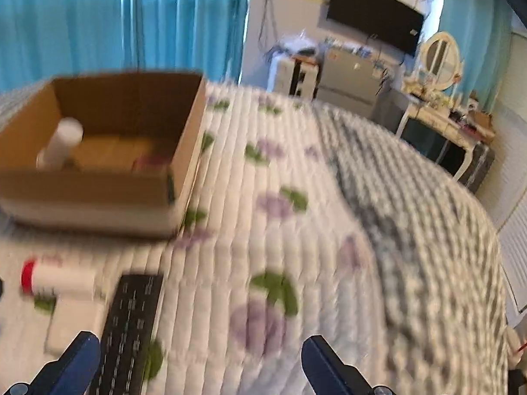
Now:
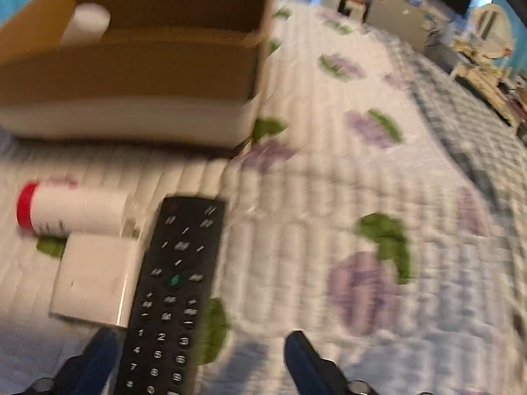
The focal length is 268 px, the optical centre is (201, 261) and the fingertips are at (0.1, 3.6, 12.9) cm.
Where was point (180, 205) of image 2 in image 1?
[131, 280]
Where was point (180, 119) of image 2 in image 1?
[130, 219]
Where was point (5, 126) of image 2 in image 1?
[6, 210]
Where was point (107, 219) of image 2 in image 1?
[84, 289]
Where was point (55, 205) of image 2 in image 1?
[48, 278]
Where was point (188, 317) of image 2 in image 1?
[134, 350]
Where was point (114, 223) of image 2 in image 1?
[88, 291]
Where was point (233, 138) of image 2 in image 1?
[167, 231]
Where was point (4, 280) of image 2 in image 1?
[11, 328]
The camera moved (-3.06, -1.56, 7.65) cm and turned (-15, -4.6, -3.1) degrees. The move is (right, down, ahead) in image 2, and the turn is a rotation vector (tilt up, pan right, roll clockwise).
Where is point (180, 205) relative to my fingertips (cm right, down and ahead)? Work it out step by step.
Match in image 1: (131, 280)
Lens distortion: too large to triangulate
Depth by eye ≈ 16.2 cm
Right of the camera = (x − centre x) × depth / focal length = (180 − 201) × 16.2 / 268 = -1.3 cm
Down from the camera = (y − centre y) × depth / focal length = (205 − 261) × 16.2 / 268 = -3.4 cm
Offset = (right, down, depth) − fingertips = (-1.3, -3.4, 16.2) − (0.1, 3.6, 12.9) = (-1.4, -7.0, 3.3) cm
Would closing now pinch that exact spot? no
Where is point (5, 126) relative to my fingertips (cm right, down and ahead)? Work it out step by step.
Match in image 1: (6, 210)
Lens distortion: too large to triangulate
Depth by eye ≈ 16.2 cm
Right of the camera ≈ -16.9 cm
Down from the camera ≈ -11.6 cm
Offset = (right, down, depth) − fingertips = (-16.9, -11.6, 16.2) − (0.1, 3.6, 12.9) = (-17.0, -15.2, 3.3) cm
Would closing now pinch that exact spot? no
